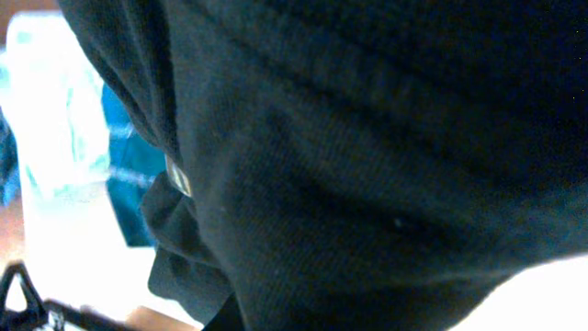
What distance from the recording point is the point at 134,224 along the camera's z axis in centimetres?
38.4

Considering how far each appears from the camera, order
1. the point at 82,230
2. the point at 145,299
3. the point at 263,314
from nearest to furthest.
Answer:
the point at 263,314
the point at 145,299
the point at 82,230

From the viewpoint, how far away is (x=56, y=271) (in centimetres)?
57.9

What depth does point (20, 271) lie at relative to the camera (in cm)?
37.1

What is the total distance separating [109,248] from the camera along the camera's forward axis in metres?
0.51

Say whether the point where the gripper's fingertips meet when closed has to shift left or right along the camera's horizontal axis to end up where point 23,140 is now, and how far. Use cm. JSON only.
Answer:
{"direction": "left", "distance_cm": 44.5}

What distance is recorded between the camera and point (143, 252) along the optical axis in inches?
18.91

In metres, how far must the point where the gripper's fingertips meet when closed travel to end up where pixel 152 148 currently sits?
0.30

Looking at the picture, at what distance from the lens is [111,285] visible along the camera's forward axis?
0.52m

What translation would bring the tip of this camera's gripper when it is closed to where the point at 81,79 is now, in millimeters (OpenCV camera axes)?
(-319, -164, 354)

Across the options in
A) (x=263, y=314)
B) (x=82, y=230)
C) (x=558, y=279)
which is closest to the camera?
(x=263, y=314)

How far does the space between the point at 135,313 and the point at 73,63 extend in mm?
416

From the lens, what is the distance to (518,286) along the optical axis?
0.29 metres

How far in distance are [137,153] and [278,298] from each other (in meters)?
0.34

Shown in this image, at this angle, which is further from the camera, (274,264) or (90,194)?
(90,194)

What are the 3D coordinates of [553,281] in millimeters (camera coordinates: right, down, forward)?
(246, 110, 277)

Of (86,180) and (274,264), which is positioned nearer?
(274,264)

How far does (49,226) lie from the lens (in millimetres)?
572

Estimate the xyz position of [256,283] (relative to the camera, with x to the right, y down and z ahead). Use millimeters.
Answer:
(-8, 28, 70)

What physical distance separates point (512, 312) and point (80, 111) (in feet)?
2.03

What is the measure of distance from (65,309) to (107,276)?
127 millimetres

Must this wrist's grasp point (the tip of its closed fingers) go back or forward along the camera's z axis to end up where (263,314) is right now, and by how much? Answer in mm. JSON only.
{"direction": "back", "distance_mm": 31}

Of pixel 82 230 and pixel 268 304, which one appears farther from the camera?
pixel 82 230

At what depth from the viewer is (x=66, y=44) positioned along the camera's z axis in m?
0.43

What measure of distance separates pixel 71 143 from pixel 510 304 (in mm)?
619

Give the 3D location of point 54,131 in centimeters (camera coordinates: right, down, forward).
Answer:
(-38.7, -5.3, 48.3)

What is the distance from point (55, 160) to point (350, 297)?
570 mm
